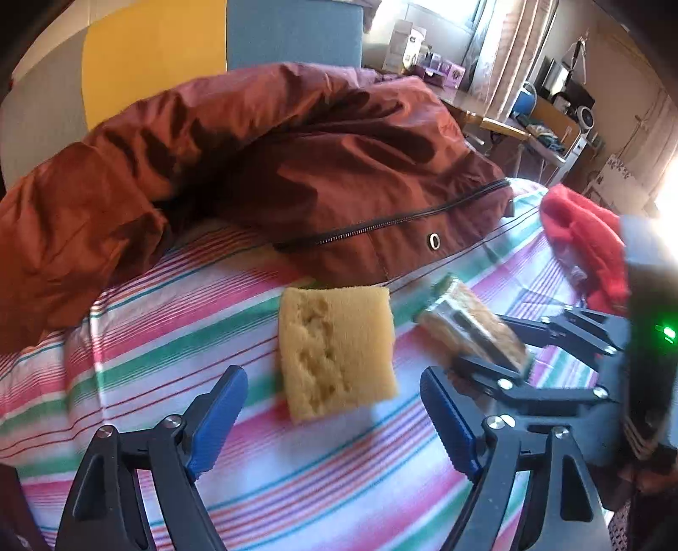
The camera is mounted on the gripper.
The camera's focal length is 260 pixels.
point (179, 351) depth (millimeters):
139
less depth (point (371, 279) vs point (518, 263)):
point (371, 279)
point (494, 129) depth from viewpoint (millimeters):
582
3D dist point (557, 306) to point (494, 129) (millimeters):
701
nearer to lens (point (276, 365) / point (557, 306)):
point (276, 365)
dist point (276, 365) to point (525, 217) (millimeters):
380
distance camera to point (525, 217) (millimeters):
294
